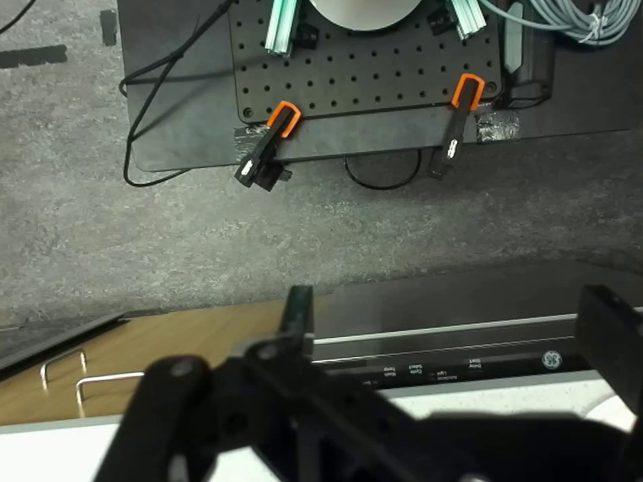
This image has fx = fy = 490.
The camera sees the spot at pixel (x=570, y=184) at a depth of 119 centimeters.
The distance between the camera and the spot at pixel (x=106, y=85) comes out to 134 centimeters.
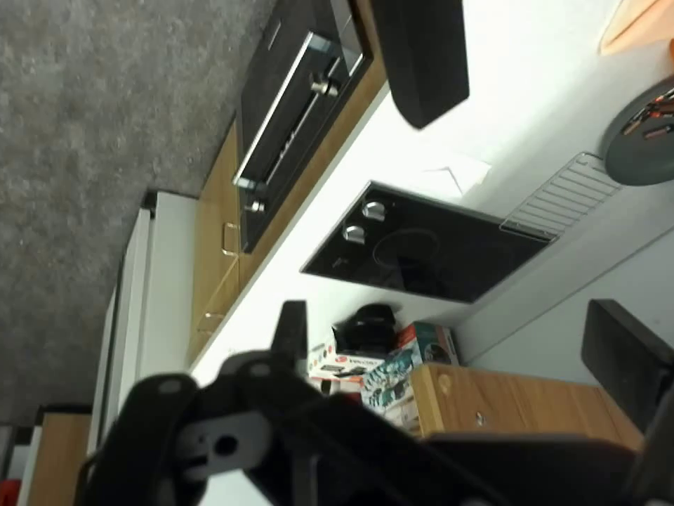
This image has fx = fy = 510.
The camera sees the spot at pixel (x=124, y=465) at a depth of 9 centimeters.
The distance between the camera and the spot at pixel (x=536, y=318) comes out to 113 centimeters.
